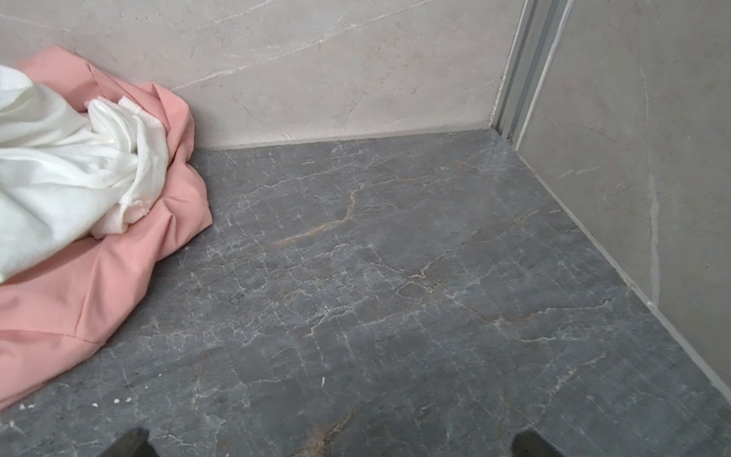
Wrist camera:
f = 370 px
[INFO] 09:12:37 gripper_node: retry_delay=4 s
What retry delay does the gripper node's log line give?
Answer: The log line gives a retry delay of 4 s.
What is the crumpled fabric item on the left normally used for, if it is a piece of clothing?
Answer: Clothing is normally worn to cover the body.
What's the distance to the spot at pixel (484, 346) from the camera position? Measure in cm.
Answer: About 27.2 cm
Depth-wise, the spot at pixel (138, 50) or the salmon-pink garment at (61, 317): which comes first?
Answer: The salmon-pink garment at (61, 317)
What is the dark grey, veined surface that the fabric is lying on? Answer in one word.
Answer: Floor
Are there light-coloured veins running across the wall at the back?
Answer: Yes, thin pale veins run across the back wall.
